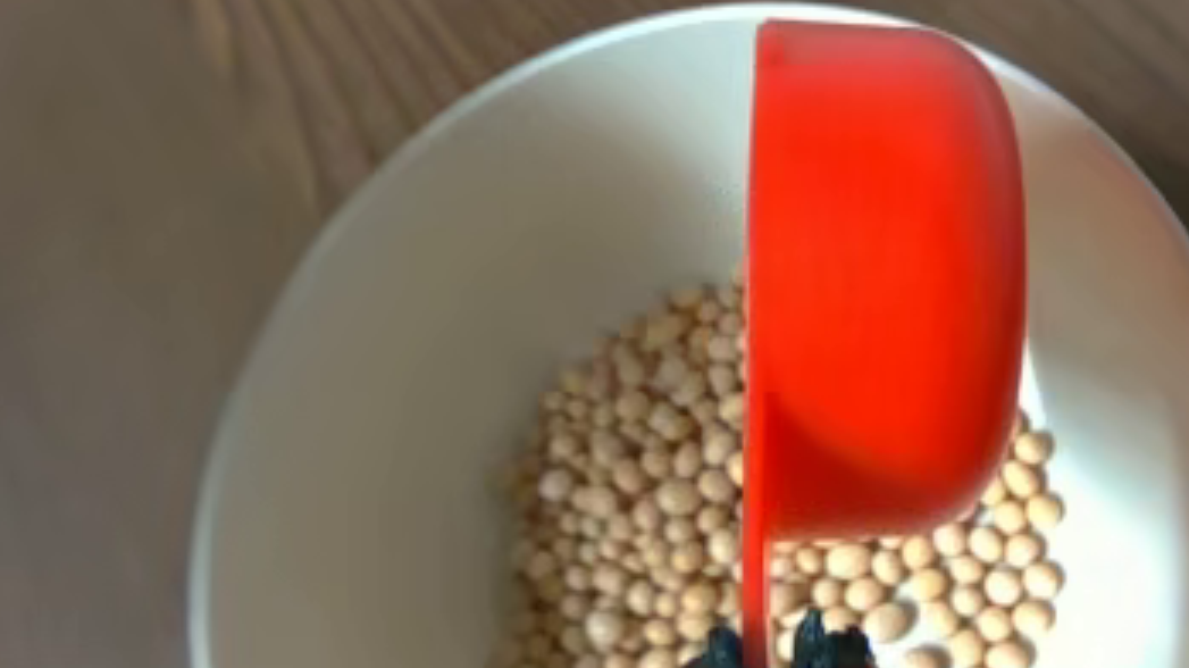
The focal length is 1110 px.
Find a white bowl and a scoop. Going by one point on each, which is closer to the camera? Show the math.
White bowl: pixel (557, 202), depth ~ 22.3 cm
Scoop: pixel (887, 247), depth ~ 10.1 cm
Compare the depths: 10.1 < 22.3
Answer: scoop
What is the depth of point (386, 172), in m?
0.206
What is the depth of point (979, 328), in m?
0.102
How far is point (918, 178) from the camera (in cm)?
10.4
